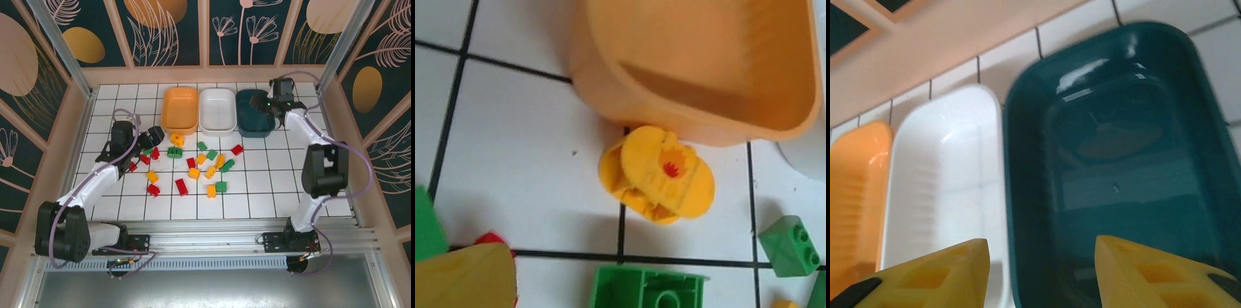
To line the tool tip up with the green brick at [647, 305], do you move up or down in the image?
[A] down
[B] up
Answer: A
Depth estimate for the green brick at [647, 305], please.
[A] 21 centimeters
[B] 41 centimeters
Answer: A
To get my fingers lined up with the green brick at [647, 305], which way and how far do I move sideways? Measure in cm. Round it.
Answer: left: 2 centimeters
